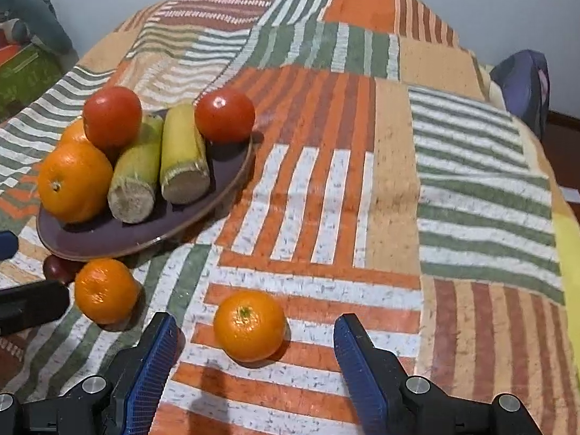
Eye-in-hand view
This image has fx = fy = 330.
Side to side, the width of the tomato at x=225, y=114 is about 5cm.
